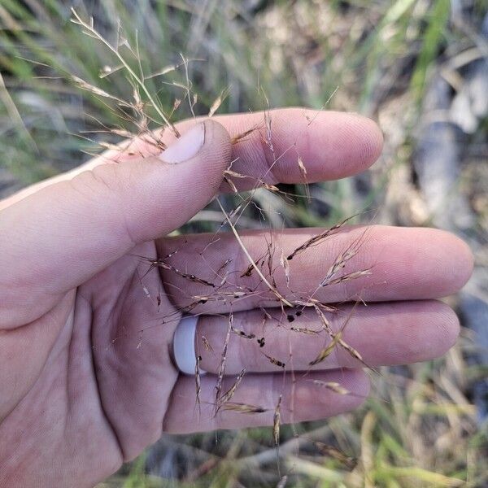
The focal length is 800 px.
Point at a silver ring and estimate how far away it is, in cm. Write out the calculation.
Location: (185, 345)
Endpoints: (185, 315), (185, 373)
Apparent span = 373 − 315 = 58 px
True span ≈ 1.6 cm
Distance = focal length × true span / apparent span = 800 × 1.6 / 58 = 22.1 cm
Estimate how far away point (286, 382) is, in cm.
23.6
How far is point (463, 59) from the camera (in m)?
0.276
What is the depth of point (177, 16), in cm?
27.9
